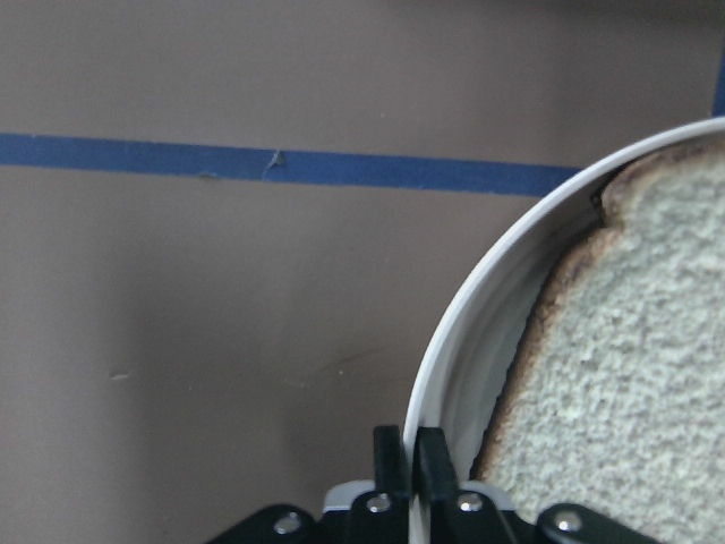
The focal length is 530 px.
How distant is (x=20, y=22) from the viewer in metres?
0.159

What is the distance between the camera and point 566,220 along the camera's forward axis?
0.536 feet

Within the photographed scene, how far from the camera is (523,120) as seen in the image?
16.3cm

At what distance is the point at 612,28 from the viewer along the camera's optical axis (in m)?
0.158

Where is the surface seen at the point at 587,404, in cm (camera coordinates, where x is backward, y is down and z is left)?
(-16.5, 4.1, -7.0)

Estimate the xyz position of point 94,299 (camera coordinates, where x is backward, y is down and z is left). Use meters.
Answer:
(-0.174, 0.008, 0.090)

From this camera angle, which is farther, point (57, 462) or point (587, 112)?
point (57, 462)

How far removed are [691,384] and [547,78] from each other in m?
0.102

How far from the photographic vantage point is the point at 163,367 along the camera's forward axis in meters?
0.178

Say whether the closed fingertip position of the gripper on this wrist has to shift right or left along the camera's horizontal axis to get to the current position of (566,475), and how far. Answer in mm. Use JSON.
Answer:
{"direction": "right", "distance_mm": 52}

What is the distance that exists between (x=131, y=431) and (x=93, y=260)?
60 millimetres

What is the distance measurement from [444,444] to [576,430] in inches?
1.94

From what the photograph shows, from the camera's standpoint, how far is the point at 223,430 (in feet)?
0.596

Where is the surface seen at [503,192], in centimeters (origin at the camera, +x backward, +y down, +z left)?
(-16.7, -2.6, -4.4)

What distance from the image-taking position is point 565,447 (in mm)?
167

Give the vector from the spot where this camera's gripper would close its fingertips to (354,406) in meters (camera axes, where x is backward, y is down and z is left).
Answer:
(-0.020, -0.012, 0.016)

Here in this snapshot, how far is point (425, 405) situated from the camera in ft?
0.554

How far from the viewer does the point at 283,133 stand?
0.164m

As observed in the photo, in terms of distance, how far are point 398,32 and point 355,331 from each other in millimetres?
95

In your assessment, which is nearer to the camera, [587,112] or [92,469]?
[587,112]

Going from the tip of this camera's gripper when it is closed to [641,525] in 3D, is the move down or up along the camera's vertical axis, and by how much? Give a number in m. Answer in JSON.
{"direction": "down", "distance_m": 0.023}

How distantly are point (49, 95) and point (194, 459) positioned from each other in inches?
5.04

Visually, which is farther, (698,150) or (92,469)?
(92,469)

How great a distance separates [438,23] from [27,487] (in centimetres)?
21.0

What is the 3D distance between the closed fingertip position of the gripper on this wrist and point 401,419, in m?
0.022
